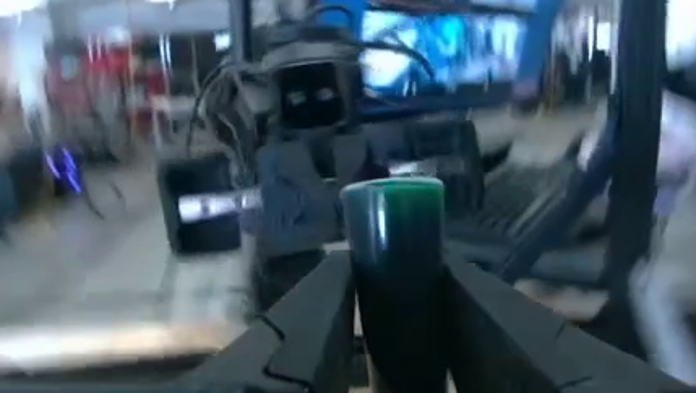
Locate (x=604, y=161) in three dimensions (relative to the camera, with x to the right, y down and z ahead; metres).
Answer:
(0.260, -0.035, 0.528)

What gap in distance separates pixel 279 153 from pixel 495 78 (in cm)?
89.7

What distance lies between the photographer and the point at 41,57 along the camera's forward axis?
4.190 meters

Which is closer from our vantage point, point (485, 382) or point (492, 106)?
point (485, 382)

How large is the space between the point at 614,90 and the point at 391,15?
0.408m

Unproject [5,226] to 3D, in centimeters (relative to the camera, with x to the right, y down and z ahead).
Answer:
(-258.9, 22.6, 396.0)

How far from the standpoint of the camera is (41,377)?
22.64 inches

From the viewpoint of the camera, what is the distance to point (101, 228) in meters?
3.935

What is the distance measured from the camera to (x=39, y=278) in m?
3.090

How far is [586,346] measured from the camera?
2.65 inches

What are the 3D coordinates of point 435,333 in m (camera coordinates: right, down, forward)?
(0.016, 0.025, 0.095)

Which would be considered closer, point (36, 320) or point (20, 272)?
point (36, 320)

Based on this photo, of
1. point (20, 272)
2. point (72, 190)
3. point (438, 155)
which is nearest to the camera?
point (438, 155)

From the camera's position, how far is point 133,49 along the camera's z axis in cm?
453.9

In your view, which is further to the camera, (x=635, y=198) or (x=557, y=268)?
(x=557, y=268)

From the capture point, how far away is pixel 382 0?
31.48 inches

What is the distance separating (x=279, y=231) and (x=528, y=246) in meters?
0.343

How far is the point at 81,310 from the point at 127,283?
317mm

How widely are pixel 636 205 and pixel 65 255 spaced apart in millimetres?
3607

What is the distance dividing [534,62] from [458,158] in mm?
948

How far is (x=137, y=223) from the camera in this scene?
3988 millimetres

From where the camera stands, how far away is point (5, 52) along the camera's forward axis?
4.042 m

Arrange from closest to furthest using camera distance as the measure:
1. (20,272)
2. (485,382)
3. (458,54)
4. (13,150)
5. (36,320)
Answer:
(485,382) < (458,54) < (36,320) < (20,272) < (13,150)
